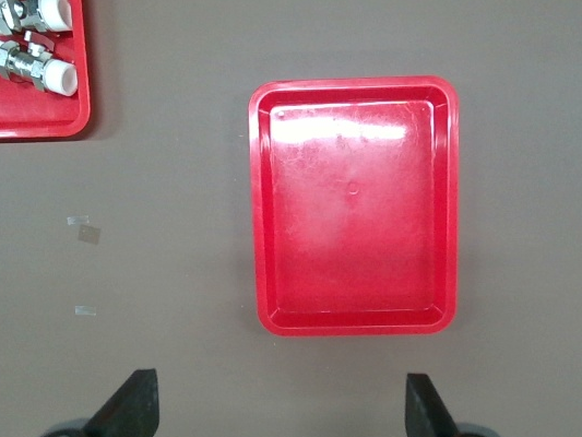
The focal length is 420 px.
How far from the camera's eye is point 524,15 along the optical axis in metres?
0.52

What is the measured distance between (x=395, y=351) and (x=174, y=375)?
0.32 metres

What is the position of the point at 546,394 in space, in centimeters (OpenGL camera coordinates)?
(36.3, -25.1, -57.1)

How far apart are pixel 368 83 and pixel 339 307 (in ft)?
0.98

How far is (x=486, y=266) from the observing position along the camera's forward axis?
56.0 centimetres

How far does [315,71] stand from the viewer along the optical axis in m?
0.55

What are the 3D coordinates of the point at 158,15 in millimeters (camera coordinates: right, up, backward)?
(-172, 265, -565)

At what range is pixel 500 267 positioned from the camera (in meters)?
0.56

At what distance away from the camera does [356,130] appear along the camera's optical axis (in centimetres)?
55.8

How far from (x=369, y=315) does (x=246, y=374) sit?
0.20 meters

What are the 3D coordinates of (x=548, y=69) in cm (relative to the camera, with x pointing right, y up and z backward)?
(33.2, 19.2, -52.7)

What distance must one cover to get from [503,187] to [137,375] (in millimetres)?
533

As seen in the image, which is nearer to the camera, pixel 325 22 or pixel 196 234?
pixel 325 22

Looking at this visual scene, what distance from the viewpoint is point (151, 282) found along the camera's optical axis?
0.61m

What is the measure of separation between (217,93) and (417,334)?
0.43 metres

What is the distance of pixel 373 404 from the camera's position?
596 mm

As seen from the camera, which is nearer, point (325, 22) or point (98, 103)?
point (325, 22)

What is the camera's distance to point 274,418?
61.1 centimetres

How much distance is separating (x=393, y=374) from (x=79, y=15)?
62.8 cm

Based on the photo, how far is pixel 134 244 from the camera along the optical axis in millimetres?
602

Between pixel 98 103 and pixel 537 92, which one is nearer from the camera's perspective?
pixel 537 92
